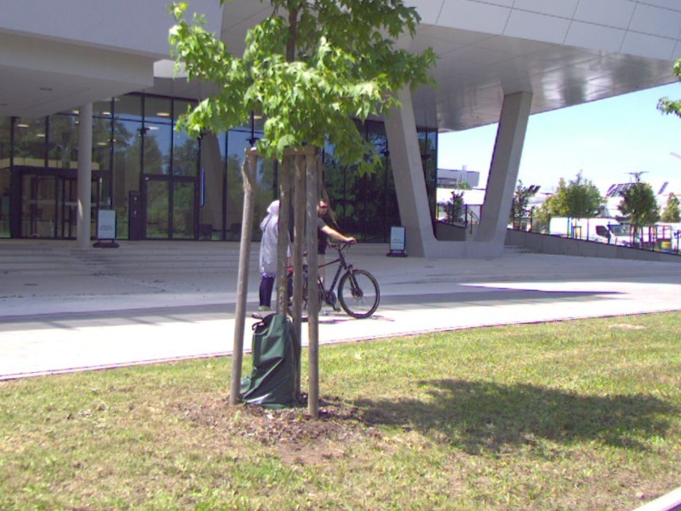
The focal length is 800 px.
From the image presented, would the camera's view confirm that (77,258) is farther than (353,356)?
Yes

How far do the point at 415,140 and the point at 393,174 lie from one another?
1485 millimetres

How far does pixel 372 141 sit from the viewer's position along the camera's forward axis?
230 inches

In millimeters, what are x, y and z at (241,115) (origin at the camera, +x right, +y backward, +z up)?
(-662, -5271, 894)

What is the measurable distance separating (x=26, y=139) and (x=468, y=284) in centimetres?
6070

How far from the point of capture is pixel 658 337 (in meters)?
10.8

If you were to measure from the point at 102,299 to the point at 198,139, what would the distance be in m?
8.58

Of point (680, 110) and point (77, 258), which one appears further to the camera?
point (77, 258)

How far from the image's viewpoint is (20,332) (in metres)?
9.04

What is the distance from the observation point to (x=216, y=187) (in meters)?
41.6

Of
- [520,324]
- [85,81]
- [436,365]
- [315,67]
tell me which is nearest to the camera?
[315,67]

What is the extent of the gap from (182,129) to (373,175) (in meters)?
1.42

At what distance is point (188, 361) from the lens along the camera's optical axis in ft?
25.5

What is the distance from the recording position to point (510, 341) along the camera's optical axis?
32.3 ft

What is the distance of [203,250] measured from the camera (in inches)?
954

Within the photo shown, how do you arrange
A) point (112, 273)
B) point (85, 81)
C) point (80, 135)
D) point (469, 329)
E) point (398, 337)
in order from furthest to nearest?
point (80, 135)
point (112, 273)
point (85, 81)
point (469, 329)
point (398, 337)

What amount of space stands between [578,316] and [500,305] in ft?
4.93

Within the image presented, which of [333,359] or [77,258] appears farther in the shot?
[77,258]

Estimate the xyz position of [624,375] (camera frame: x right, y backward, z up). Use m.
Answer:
(2.57, -7.96, -1.07)

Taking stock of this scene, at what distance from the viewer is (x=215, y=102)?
17.1 ft

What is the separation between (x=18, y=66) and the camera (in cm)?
1438

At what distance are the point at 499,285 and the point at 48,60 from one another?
12255 millimetres

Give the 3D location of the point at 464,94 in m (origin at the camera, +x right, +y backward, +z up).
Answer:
(5.13, -35.11, 6.60)
